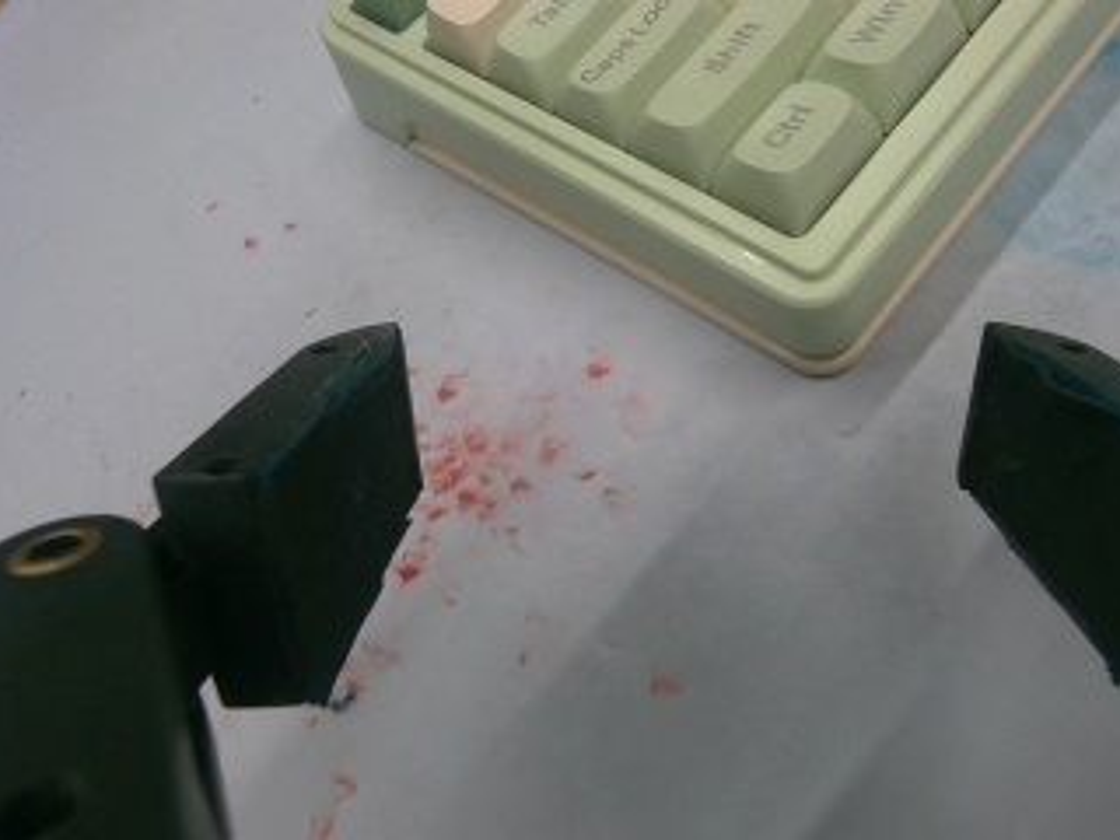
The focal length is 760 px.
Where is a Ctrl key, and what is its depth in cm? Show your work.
Position in the image: (792, 148)
Opposite edges: (750, 213), (844, 95)
Apparent span = √((844 − 750)² + (213 − 95)²) = 151 px
Actual span ≈ 2.2 cm
Depth = focal length × actual span ÷ apparent span = 760 × 2.2 ÷ 151 = 11.1 cm
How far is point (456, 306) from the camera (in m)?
0.162
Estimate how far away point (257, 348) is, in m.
0.175
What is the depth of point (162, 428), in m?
0.174
